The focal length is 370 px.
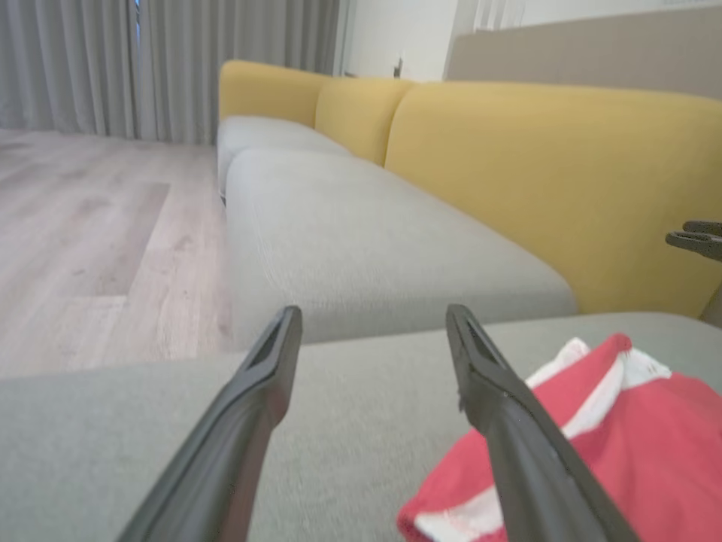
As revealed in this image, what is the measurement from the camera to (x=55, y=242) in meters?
1.193

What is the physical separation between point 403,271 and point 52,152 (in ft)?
8.595

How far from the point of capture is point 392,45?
2142mm

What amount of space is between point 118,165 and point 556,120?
2.286m

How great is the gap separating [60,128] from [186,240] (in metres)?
2.314

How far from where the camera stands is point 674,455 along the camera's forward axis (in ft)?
0.677

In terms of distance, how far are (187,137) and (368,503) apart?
342.7cm

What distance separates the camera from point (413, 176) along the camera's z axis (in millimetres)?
1308

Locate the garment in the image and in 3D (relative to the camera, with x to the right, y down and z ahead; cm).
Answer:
[642,452], at (17.5, 11.2, 21.2)

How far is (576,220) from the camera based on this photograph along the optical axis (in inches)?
27.68

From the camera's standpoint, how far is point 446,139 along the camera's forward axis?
1.134 m

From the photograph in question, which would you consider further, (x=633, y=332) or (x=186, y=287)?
(x=186, y=287)

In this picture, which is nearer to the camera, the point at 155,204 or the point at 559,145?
the point at 559,145

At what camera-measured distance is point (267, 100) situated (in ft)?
7.844

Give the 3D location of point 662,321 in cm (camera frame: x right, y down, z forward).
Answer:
(44.6, 7.4, 51.6)

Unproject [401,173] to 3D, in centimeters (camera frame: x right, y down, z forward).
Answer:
(15.4, -36.2, 138.9)

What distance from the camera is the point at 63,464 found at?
18.6 cm

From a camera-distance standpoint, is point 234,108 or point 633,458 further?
point 234,108
